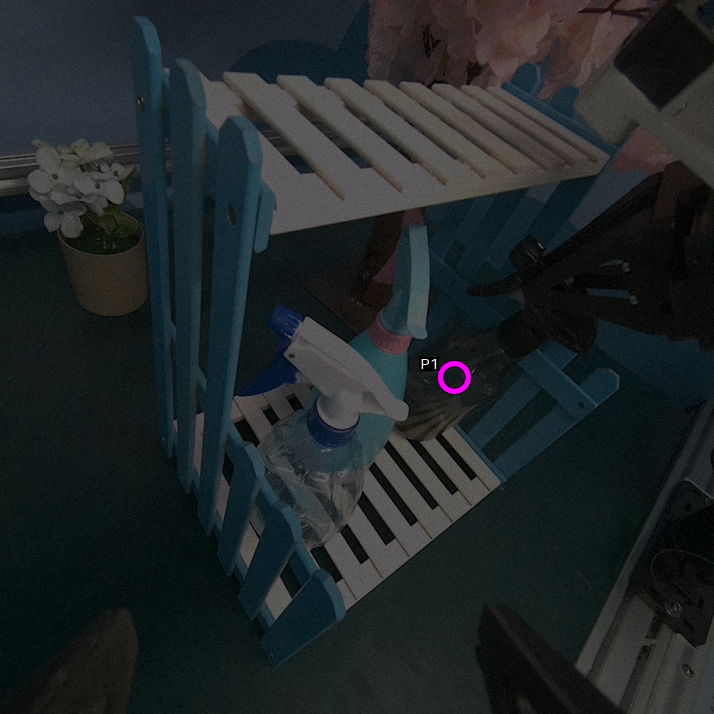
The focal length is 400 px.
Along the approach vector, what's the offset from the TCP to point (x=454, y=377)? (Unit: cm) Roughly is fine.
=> approximately 25 cm
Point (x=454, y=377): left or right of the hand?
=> right
